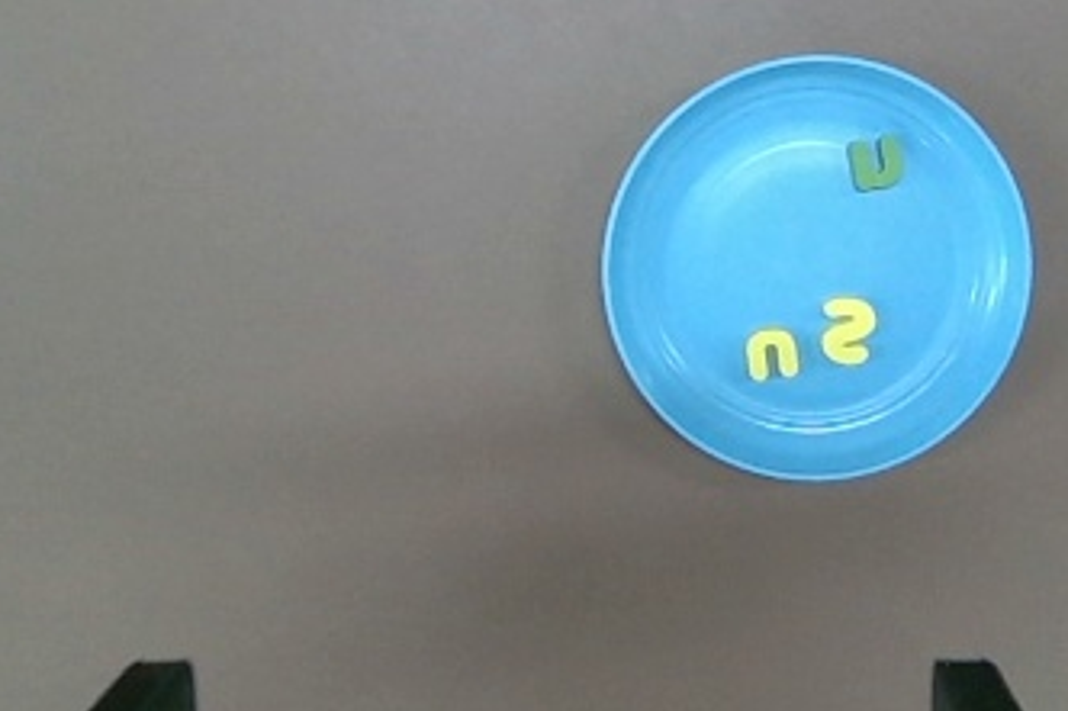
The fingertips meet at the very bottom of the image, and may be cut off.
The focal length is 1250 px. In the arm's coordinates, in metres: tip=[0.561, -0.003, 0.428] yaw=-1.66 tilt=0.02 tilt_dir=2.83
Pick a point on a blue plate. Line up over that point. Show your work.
Blue plate: at (670, 316)
Going straight down, the gripper lands at: (629, 255)
Error right in the image ≈ 0.018 m
Error up in the image ≈ -0.031 m
Image right, in the arm's axes = (cos(yaw), sin(yaw)) = (cos(-1.66), sin(-1.66)) = (-0.089, -0.996)
Image up, in the arm's axes = (-sin(yaw), cos(yaw)) = (0.996, -0.089)
Move = error right * image right + error up * image up = 0.018 * (-0.089, -0.996) + (-0.031) * (0.996, -0.089) = (-0.032, -0.015) m
New position = tip + move = (0.561, -0.003) + (-0.032, -0.015) = (0.529, -0.018) m
Length of the move = sqrt((-0.032)^2 + (-0.015)^2) = 0.035 m
Already lined up (within 0.02 m)? 0.035 >= 0.02, so no
